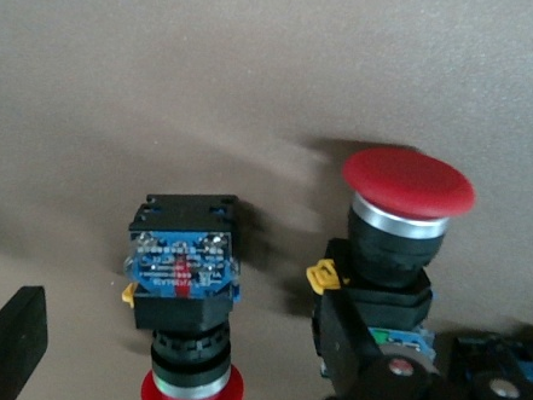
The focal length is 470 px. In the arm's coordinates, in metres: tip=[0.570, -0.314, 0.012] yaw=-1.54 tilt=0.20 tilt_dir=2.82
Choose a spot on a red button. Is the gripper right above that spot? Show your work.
Red button: pixel (410, 184)
Where the gripper would land: (184, 317)
Offset right in the picture: about 0.070 m
Offset up in the picture: about 0.053 m
Picture right, in the arm's axes = (cos(yaw), sin(yaw)) = (cos(-1.54), sin(-1.54)) = (0.031, -1.000)
Picture up, in the arm's axes = (-sin(yaw), cos(yaw)) = (1.000, 0.031)
Move = offset right * picture right + offset up * picture up = 0.070 * (0.031, -1.000) + 0.053 * (1.000, 0.031) = (0.055, -0.068) m
New position = tip + move = (0.570, -0.314) + (0.055, -0.068) = (0.625, -0.382) m
Distance to move = sqrt(0.055^2 + (-0.068)^2) = 0.087 m
Lined up (within 0.02 m)? 0.087 >= 0.02, so no
